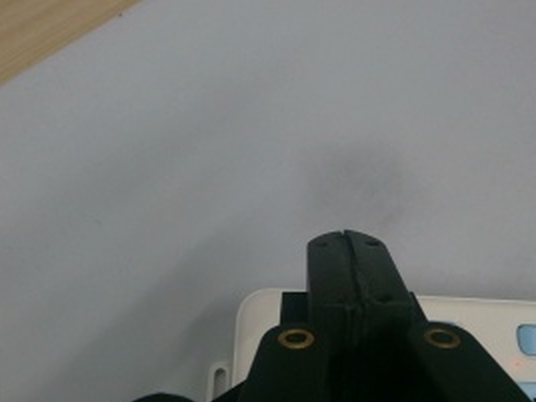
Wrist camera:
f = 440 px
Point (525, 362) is three centimetres above the work surface.
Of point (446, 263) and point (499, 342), point (499, 342) is higher.
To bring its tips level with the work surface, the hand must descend eight centimetres.
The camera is nineteen centimetres above the work surface.
